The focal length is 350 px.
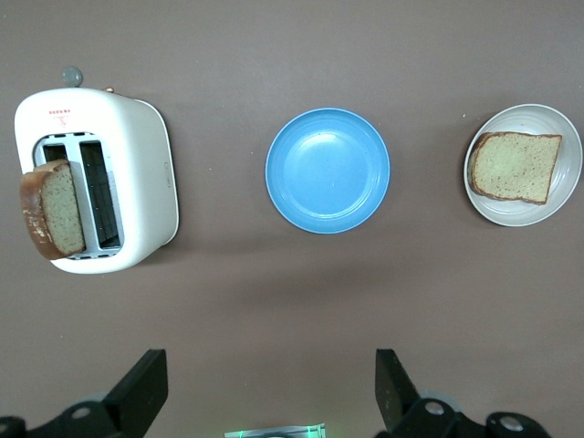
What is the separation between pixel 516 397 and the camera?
0.689m

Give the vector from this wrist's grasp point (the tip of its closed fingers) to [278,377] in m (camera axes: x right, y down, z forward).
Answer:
(-0.020, 0.227, 0.495)

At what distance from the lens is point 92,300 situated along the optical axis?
613 mm

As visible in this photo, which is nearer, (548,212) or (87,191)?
(87,191)

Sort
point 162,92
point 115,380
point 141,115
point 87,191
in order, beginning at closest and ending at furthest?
point 87,191 → point 141,115 → point 162,92 → point 115,380

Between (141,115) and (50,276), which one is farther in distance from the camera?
(50,276)

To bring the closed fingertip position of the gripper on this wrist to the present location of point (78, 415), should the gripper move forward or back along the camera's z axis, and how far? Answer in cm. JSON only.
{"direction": "back", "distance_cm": 6.3}

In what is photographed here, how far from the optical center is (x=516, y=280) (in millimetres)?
639

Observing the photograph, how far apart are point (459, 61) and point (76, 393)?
2.904ft

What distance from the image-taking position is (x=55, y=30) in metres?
0.525

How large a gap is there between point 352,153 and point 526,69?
0.313m

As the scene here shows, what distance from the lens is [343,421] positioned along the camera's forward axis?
684 millimetres

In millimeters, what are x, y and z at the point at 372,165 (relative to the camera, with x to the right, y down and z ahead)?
(126, -93, 576)

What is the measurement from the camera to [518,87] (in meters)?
0.572

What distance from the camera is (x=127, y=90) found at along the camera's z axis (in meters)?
0.546

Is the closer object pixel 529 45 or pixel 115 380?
pixel 529 45

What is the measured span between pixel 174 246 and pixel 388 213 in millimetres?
368

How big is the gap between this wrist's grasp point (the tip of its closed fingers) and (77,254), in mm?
373

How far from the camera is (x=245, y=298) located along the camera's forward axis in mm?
625

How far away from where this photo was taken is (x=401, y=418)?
11.0cm

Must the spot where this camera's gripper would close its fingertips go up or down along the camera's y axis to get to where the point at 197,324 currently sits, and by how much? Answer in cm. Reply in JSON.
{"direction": "down", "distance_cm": 11.9}

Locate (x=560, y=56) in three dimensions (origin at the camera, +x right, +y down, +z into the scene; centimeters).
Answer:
(42.7, -26.9, 56.5)

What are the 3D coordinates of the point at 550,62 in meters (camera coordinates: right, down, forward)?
(0.413, -0.259, 0.566)

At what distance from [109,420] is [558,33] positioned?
74.8cm

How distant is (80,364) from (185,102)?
0.504 m

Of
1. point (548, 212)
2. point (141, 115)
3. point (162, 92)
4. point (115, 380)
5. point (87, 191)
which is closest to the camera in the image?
point (87, 191)

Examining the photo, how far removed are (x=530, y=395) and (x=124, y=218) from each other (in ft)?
2.616
